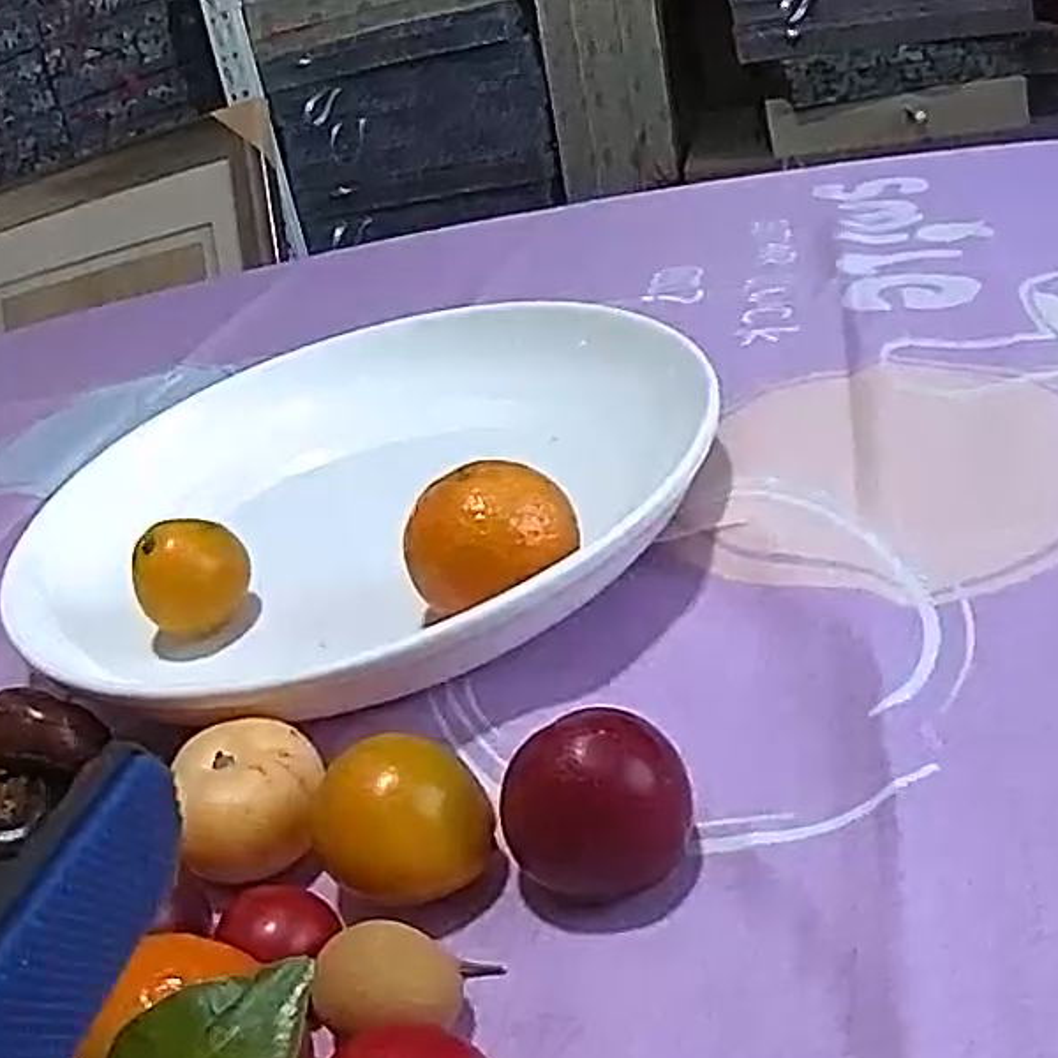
the deeper orange fruit at 485,528 measured width: 4.7 cm
the deeper orange fruit at 485,528 range from camera: 28.4 cm
